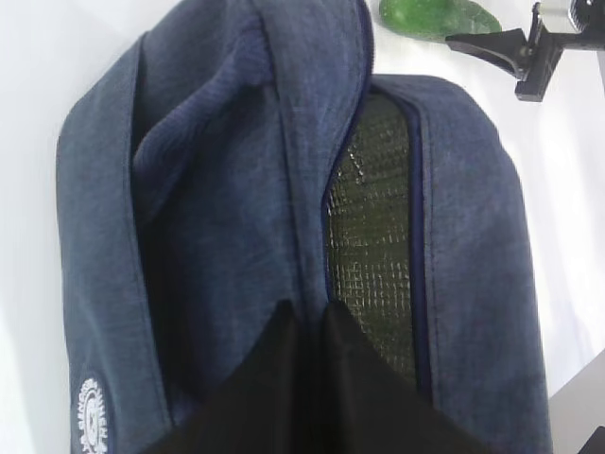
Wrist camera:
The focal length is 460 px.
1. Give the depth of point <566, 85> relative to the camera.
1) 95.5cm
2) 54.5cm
2
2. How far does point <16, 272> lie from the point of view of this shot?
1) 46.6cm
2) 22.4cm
2
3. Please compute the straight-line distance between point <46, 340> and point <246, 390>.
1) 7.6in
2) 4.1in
1
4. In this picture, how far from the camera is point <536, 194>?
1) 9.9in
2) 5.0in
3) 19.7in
3
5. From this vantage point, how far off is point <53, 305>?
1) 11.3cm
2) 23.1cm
2
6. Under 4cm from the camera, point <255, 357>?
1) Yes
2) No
2
